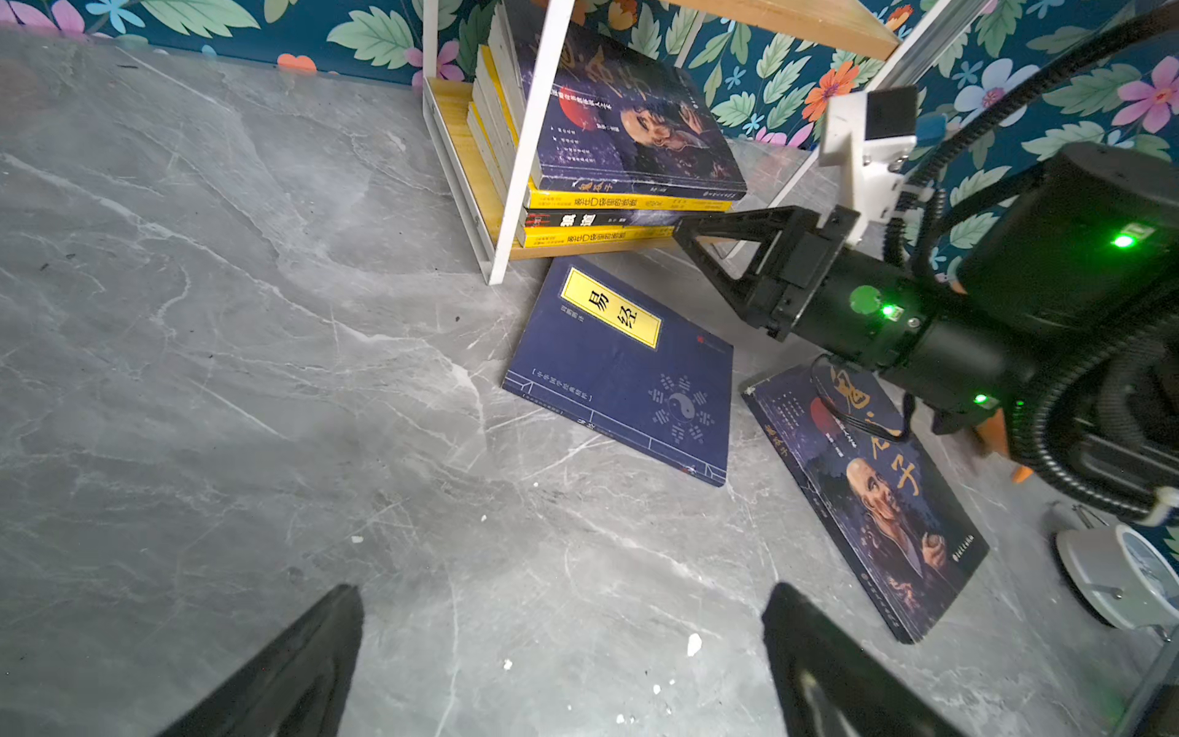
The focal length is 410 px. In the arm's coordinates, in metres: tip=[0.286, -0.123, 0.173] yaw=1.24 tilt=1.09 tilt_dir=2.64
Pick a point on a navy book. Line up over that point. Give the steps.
Navy book: at (611, 362)
Going straight down, the gripper lands at: (464, 648)
Offset right in the picture: about 0.090 m
Offset up in the picture: about 0.184 m
Picture right, in the arm's axes = (cos(yaw), sin(yaw)) = (cos(1.24), sin(1.24)) = (0.325, 0.946)
Picture up, in the arm's axes = (-sin(yaw), cos(yaw)) = (-0.946, 0.325)
Move = offset right * picture right + offset up * picture up = 0.090 * (0.325, 0.946) + 0.184 * (-0.946, 0.325) = (-0.145, 0.145) m
New position = tip + move = (0.286, -0.123) + (-0.145, 0.145) = (0.141, 0.022) m
Length of the move = sqrt((-0.145)^2 + 0.145^2) = 0.205 m
Lined up to begin with (within 0.02 m)? 0.205 >= 0.02, so no
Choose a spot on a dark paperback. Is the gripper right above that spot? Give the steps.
Dark paperback: at (906, 535)
Going straight down, the gripper lands at: (464, 648)
Offset right in the picture: about 0.357 m
Offset up in the picture: about 0.076 m
Picture right, in the arm's axes = (cos(yaw), sin(yaw)) = (cos(1.24), sin(1.24)) = (0.325, 0.946)
Picture up, in the arm's axes = (-sin(yaw), cos(yaw)) = (-0.946, 0.325)
Move = offset right * picture right + offset up * picture up = 0.357 * (0.325, 0.946) + 0.076 * (-0.946, 0.325) = (0.044, 0.362) m
New position = tip + move = (0.286, -0.123) + (0.044, 0.362) = (0.330, 0.239) m
Length of the move = sqrt(0.044^2 + 0.362^2) = 0.365 m
Lined up (within 0.02 m)? 0.365 >= 0.02, so no
